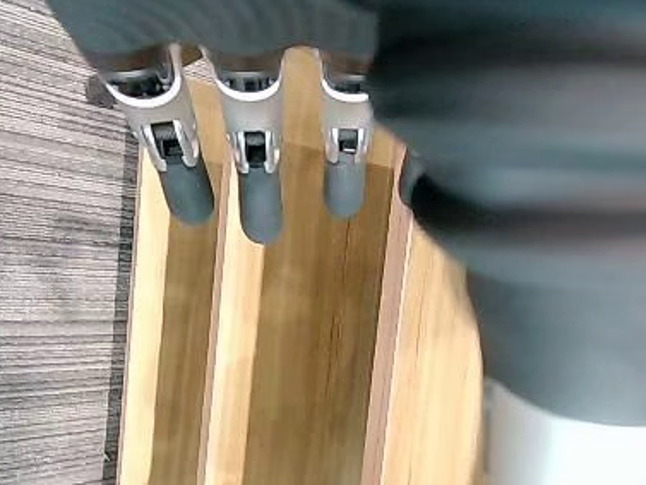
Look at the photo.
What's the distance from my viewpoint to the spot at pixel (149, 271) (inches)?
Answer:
18.9
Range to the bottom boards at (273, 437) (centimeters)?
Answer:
36.2
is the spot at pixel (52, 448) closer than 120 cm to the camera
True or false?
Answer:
True
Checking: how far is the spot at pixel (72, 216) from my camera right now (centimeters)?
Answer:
52.9
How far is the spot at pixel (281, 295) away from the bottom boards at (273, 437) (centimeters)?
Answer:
10.5
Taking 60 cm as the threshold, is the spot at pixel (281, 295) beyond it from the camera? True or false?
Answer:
False
